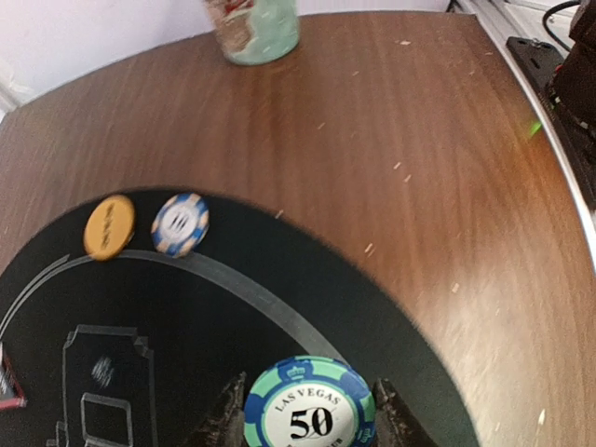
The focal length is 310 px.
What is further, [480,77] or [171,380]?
[480,77]

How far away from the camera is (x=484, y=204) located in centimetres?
18.7

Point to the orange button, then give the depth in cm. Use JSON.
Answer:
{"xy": [109, 225], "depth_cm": 20.6}

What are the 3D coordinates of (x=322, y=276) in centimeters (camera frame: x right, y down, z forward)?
(0.9, 2.5, 18.0)

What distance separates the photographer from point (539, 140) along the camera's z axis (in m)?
0.20

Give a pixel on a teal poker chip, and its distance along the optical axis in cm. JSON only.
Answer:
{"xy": [309, 408], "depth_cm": 8.0}

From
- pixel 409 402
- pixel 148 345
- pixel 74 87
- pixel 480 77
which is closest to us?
pixel 409 402

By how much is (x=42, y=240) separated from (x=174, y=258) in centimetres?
15.4

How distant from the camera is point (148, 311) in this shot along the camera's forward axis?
0.18 meters

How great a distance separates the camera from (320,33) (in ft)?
0.88

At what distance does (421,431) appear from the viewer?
0.06 meters

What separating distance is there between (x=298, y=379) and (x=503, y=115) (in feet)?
0.82

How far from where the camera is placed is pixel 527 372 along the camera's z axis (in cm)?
14.5

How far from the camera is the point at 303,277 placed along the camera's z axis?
0.593 ft

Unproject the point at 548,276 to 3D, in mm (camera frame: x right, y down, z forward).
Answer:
(160, 28, 163)

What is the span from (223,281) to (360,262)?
0.08m

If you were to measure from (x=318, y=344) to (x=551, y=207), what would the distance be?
0.620ft

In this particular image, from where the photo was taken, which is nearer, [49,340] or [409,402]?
[409,402]

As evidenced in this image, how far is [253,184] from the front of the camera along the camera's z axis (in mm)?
210
